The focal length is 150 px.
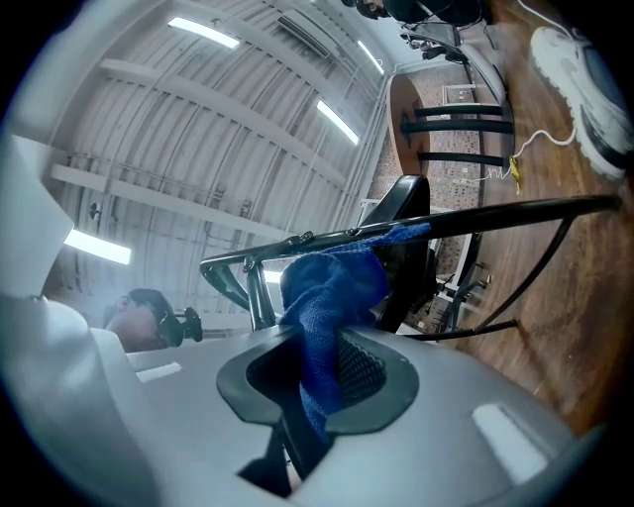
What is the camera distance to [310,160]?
277.3 centimetres

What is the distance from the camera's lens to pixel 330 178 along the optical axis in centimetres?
326.5

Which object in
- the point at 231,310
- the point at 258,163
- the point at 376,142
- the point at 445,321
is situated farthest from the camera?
the point at 376,142

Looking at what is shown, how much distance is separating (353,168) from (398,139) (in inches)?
112.27

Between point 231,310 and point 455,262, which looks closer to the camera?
point 455,262

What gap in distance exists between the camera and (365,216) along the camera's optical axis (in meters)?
2.676

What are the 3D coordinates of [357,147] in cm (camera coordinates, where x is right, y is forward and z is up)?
(98.9, 340.0, 270.4)

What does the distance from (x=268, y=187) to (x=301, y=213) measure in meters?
0.865

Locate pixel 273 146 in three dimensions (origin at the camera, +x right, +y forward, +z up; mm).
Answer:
(-837, 2373, 1926)

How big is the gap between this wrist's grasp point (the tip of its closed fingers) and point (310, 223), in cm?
328.9

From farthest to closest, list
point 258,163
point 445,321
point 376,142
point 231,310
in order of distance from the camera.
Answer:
point 376,142 → point 231,310 → point 258,163 → point 445,321

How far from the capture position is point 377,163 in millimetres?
3349

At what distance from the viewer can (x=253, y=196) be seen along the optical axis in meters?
2.419

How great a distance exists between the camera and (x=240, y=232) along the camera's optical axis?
8.127ft

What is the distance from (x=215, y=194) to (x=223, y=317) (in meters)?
2.303

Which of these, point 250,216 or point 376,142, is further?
point 376,142

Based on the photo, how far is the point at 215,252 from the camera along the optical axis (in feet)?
7.499

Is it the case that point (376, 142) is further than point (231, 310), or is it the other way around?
point (376, 142)

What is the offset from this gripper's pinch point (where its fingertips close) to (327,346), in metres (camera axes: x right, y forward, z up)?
(0.012, -0.020, -0.009)

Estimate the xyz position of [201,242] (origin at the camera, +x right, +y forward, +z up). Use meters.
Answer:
(-1.945, 2.099, 0.135)

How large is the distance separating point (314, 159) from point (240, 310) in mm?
3436

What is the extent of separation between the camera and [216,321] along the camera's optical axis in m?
2.453

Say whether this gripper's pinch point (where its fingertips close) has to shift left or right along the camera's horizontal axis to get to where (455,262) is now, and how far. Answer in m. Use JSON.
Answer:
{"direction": "right", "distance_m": 2.190}

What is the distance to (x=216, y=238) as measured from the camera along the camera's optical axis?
2.245 meters

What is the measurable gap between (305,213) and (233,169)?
1.646m

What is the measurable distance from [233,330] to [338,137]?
499.3 centimetres

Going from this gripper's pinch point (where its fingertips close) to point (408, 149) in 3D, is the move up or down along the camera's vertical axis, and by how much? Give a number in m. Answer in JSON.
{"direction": "up", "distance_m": 0.806}
